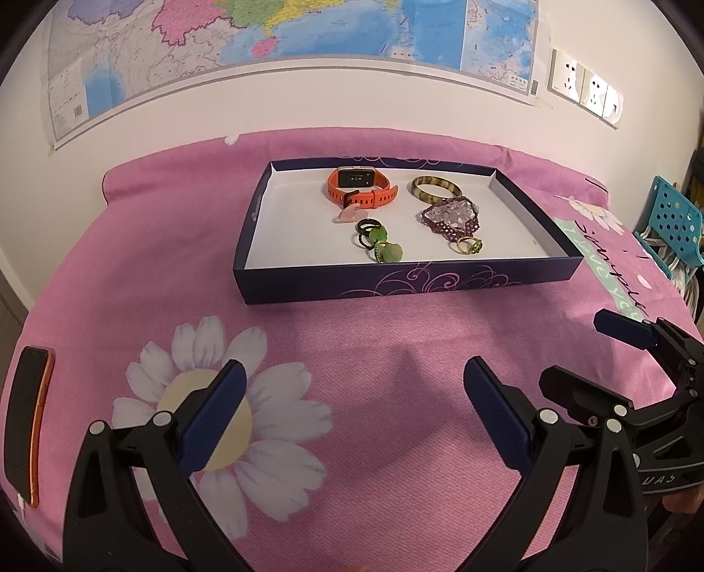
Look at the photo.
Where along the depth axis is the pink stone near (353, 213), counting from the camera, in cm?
About 24.2 centimetres
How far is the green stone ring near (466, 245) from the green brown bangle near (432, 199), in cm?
About 7.2 centimetres
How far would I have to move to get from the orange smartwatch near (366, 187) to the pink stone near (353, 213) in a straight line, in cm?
About 7.1 centimetres
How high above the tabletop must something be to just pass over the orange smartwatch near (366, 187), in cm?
About 2.3 centimetres
